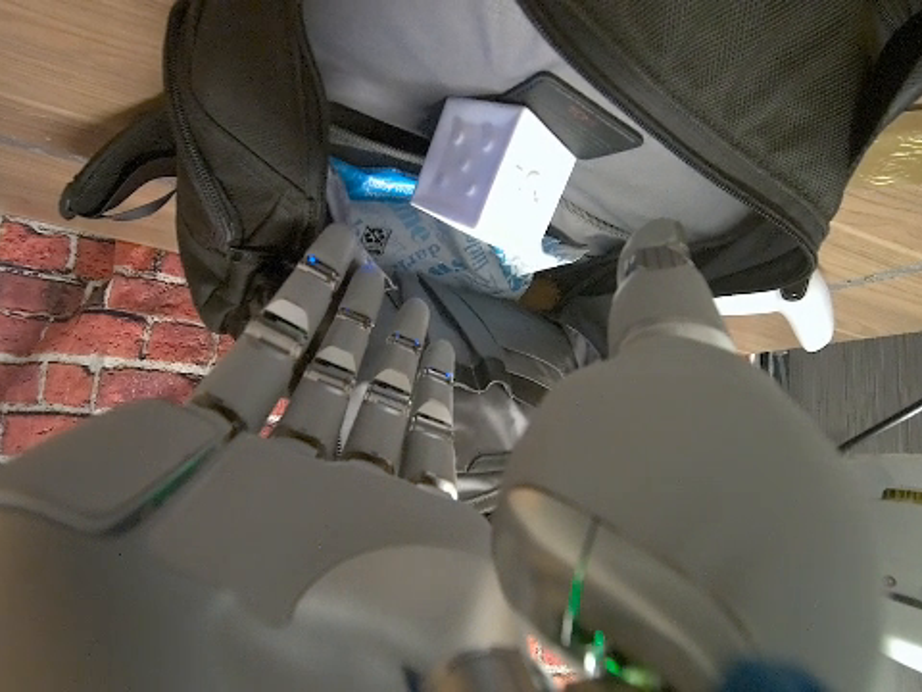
The small white box-shaped package near (x=498, y=166) is where the backpack near (x=728, y=98) has to end up. Which way does it move, left or right?
A: left B: right
A
Does the small white box-shaped package near (x=498, y=166) measure more than 4 cm in width?
A: Yes B: No
A
